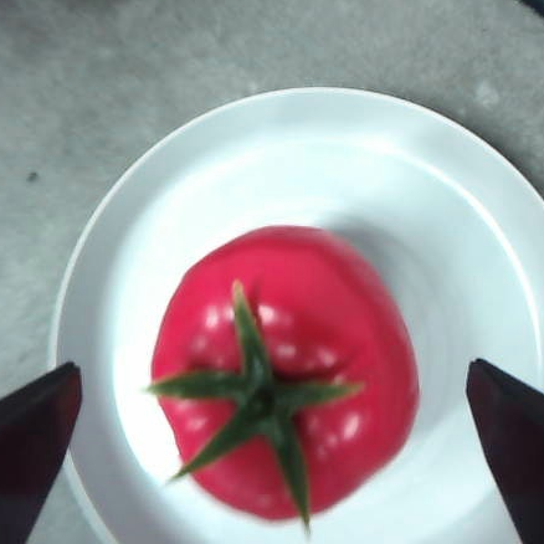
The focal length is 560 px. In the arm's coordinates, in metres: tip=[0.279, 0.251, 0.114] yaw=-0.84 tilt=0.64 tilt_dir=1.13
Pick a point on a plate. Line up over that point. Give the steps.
Plate: pixel (475, 234)
Where the gripper would land: (296, 377)
Offset right in the picture ≈ 0.048 m
Offset up in the picture ≈ 0.048 m
Picture right, in the arm's axes = (cos(yaw), sin(yaw)) = (cos(-0.84), sin(-0.84)) = (0.667, -0.745)
Picture up, in the arm's axes = (-sin(yaw), cos(yaw)) = (0.745, 0.667)
Move = offset right × picture right + offset up × picture up = 0.048 × (0.667, -0.745) + 0.048 × (0.745, 0.667) = (0.068, -0.004) m
New position = tip + move = (0.279, 0.251) + (0.068, -0.004) = (0.347, 0.247) m
Distance to move = √(0.068² + (-0.004)²) = 0.068 m
Already lined up (within 0.02 m)? 0.068 ≥ 0.02, so no
